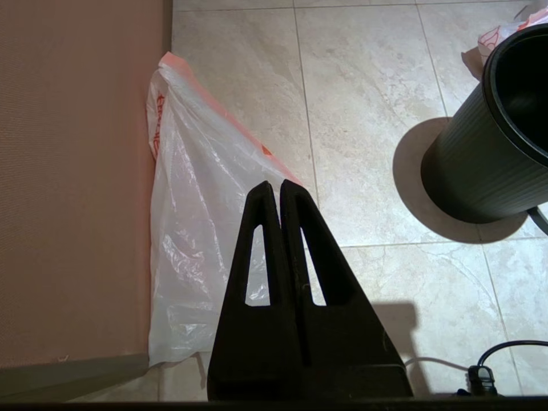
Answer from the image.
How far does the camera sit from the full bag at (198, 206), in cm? About 51.4 centimetres.
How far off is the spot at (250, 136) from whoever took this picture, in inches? About 24.9 inches.
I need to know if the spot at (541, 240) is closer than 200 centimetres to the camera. Yes.
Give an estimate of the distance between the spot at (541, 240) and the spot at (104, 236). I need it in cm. About 79.1 centimetres.
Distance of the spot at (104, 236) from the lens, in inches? About 14.0 inches.
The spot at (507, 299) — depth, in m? About 0.718 metres.
